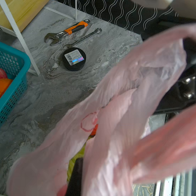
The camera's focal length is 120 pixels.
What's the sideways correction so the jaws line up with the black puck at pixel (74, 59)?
About 3.2 cm left.
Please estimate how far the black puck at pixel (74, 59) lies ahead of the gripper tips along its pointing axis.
Still 35.6 cm.
